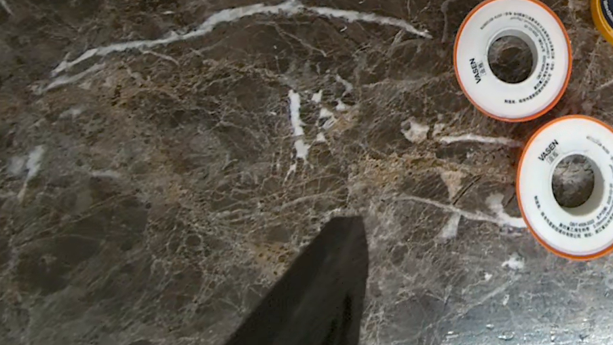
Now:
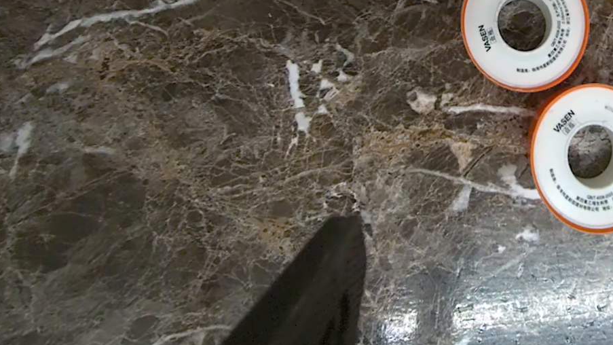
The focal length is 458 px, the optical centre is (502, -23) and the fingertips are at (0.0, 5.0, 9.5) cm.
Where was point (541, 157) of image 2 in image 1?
[527, 185]
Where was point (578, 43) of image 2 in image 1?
[562, 76]
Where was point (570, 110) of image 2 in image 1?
[554, 139]
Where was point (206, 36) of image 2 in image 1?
[214, 66]
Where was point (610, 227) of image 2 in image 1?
[592, 254]
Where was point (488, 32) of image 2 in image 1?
[478, 65]
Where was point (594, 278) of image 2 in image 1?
[577, 307]
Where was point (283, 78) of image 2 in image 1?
[285, 107]
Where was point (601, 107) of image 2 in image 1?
[583, 137]
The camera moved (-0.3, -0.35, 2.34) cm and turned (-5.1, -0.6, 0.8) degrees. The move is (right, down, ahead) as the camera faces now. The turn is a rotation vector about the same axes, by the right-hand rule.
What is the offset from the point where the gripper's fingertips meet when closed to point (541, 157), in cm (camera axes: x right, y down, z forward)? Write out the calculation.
Match in image 1: (527, 185)
Lens distortion: small, but non-square pixels can throw off triangulation
Depth ~ 24.4 cm
Right of the camera ~ 2.1 cm
Down from the camera ~ 9.0 cm
Offset = (right, down, depth) - fingertips = (2.1, 9.0, 24.4) - (0.0, 5.0, 9.5) = (2.1, 4.0, 14.9) cm
Would closing now pinch that exact spot? no
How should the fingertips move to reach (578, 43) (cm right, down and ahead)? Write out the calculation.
Match in image 1: (562, 76)
Lens distortion: small
Without the rotation = (562, 76) rotated by (5.1, 0.6, -0.8) degrees = (567, 33)
Disparity in x = 567 - 578 = -11 px
Pixels from centre = 567 - 502 = 65 px
Depth = (focal length * move right - pixels from centre * move ahead) / disparity = (458 * (-0.3) - 65 * 2.34) / (-11) = (-137.4 - 152.1) / (-11) = -289.5 / (-11) = 26.3 cm
Right of the camera ~ 4.4 cm
Down from the camera ~ 3.5 cm
Offset = (right, down, depth) - fingertips = (4.4, 3.5, 26.3) - (0.0, 5.0, 9.5) = (4.4, -1.5, 16.8) cm
Would closing now pinch that exact spot? no
